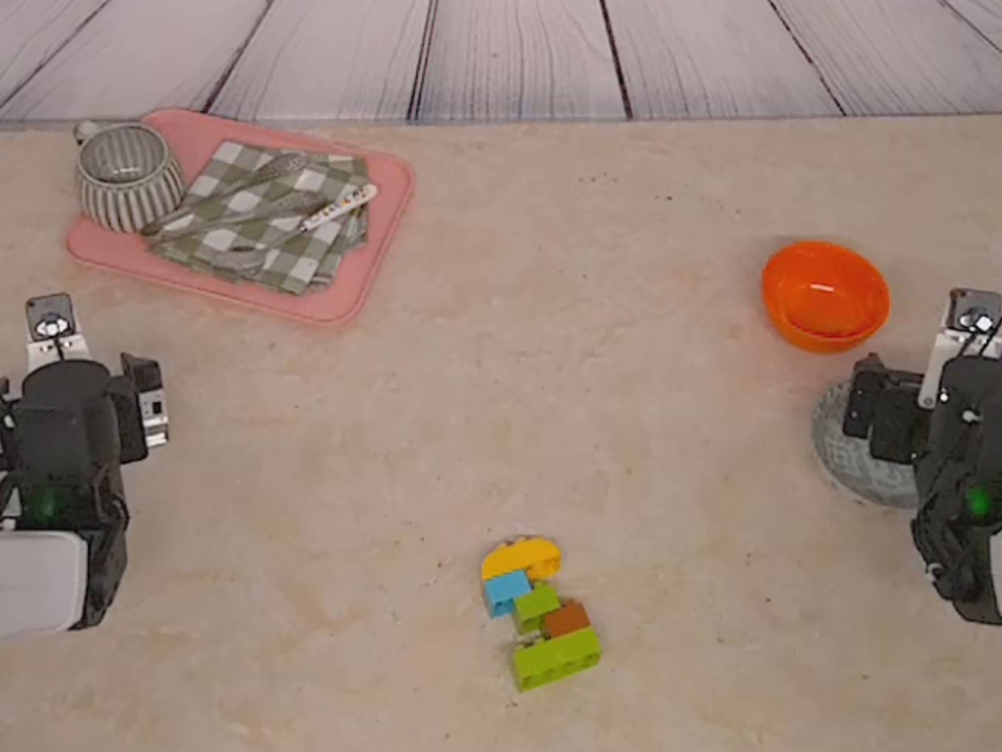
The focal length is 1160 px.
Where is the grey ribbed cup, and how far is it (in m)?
(133, 182), 1.091 m
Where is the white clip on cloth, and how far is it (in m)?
(355, 196), 1.144 m
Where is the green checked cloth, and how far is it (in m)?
(292, 221), 1.134 m
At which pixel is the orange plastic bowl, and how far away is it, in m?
(827, 298), 1.058 m
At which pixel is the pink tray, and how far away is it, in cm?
(301, 225), 112.9 cm
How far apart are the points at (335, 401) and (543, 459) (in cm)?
18.9
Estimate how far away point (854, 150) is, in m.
1.225
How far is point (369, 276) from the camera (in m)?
1.094
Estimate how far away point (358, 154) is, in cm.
120.7
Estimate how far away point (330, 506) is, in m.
0.968
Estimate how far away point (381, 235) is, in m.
1.130
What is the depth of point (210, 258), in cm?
110.4
